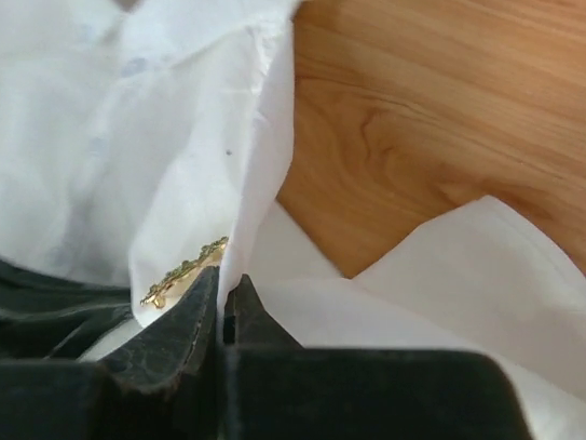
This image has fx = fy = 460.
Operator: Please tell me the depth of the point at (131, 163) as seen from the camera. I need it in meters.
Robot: 0.273 meters.
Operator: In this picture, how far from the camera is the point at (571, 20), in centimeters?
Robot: 18.8 centimeters.
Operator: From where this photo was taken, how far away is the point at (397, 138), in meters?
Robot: 0.220 meters.
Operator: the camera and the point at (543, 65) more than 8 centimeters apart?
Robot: Yes.
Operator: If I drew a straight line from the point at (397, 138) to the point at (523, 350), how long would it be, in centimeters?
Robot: 10.8 centimeters.
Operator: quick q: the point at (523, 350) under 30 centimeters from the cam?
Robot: Yes.
